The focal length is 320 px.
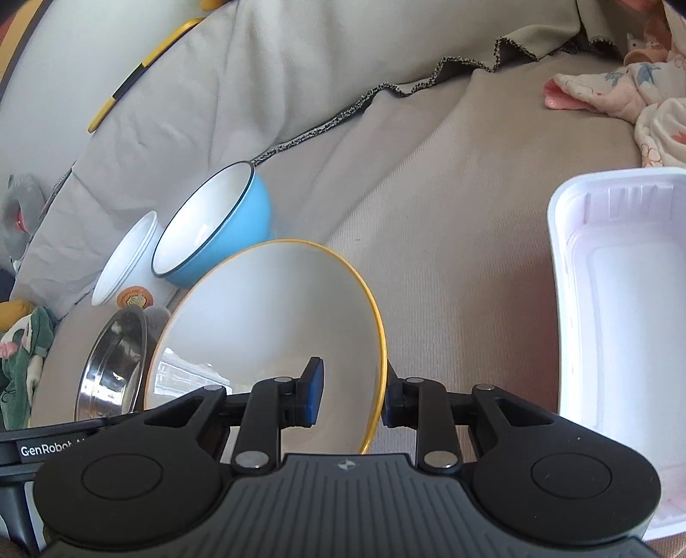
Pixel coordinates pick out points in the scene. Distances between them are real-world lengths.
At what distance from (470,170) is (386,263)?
0.11 metres

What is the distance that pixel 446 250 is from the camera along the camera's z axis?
201 millimetres

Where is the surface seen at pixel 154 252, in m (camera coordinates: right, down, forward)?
(-0.196, -0.039, 0.285)

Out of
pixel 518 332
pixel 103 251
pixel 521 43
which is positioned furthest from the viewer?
pixel 103 251

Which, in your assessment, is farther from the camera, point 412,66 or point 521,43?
point 412,66

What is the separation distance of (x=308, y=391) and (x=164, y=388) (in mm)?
108

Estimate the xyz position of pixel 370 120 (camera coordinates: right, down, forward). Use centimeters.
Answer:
(3.0, -20.9, 35.5)

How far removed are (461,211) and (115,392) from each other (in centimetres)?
37.7

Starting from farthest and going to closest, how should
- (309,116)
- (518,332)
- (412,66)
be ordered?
1. (309,116)
2. (412,66)
3. (518,332)

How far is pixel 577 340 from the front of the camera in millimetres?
129

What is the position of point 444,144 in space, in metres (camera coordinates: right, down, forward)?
(0.086, -0.127, 0.249)

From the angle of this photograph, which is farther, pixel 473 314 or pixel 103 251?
pixel 103 251

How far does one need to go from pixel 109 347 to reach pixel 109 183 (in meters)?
0.47

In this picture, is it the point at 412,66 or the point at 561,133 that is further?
the point at 412,66

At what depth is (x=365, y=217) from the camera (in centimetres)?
24.8

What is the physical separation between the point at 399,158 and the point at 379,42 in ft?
0.80

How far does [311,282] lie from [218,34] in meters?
0.47

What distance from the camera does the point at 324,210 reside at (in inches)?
11.35

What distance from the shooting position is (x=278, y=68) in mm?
388

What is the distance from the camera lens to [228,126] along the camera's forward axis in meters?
0.46

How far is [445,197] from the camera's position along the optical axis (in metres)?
0.23

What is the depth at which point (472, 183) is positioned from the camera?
0.22 metres

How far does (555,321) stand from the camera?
0.14 m
